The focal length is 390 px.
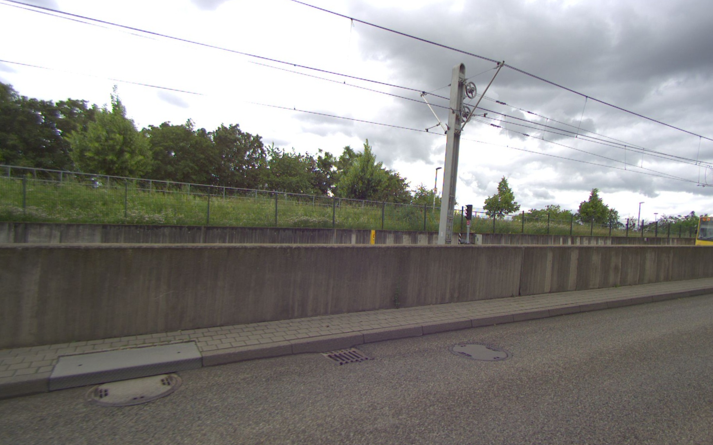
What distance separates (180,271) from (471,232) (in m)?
17.2

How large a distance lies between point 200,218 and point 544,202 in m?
66.5

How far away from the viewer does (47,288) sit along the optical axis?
13.8 feet

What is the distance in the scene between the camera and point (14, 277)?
4039mm

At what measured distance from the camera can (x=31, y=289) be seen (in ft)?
13.5

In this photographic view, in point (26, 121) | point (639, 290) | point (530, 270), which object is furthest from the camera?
point (26, 121)

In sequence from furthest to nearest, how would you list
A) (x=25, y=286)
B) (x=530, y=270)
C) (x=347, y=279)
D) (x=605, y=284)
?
(x=605, y=284) → (x=530, y=270) → (x=347, y=279) → (x=25, y=286)

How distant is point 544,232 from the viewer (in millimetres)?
23298

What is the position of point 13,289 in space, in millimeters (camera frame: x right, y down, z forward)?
(-3576, 679, 4038)

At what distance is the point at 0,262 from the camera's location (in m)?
3.98

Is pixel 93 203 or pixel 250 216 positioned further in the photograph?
pixel 250 216

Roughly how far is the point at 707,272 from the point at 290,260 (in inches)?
595

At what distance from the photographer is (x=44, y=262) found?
13.6 feet

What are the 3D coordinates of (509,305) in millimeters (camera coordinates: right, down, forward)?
(2739, 1427, 6823)

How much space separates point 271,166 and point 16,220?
32.8 metres

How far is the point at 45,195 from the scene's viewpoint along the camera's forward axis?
12379 millimetres

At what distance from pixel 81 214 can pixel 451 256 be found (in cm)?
1135

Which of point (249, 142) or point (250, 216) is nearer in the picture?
point (250, 216)

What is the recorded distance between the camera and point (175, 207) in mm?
14265

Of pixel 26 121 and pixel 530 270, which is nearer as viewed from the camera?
pixel 530 270

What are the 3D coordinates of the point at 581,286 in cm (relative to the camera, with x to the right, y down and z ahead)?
(546, 148, 928)

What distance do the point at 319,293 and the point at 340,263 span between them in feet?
1.83

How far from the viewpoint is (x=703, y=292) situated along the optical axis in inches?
392
